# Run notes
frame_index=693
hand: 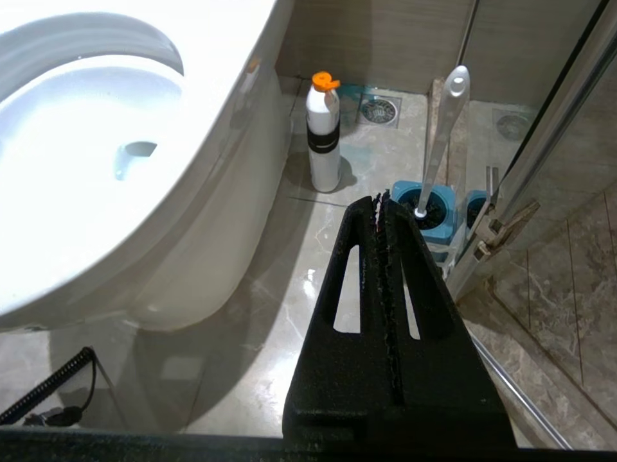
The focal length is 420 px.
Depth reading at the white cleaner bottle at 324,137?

About 72 centimeters

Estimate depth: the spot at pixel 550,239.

About 75 centimeters

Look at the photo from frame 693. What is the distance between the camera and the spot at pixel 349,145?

About 92 centimeters

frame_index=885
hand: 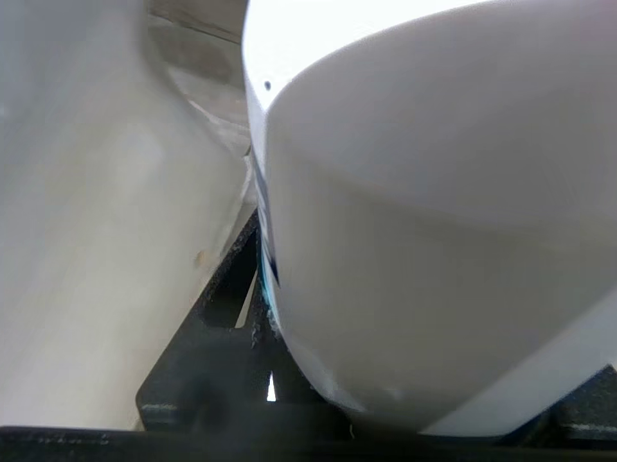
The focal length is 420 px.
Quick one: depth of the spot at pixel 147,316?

About 32 centimeters

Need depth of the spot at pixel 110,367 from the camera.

About 30 centimeters

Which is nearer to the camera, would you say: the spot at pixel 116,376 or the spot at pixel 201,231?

The spot at pixel 116,376

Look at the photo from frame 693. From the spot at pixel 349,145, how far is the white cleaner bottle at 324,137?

About 21 centimeters

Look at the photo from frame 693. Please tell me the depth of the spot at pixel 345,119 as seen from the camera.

About 96 centimeters

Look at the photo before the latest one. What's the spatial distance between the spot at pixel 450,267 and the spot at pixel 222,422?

About 44 centimeters

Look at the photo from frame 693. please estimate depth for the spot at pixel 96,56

About 59 centimeters

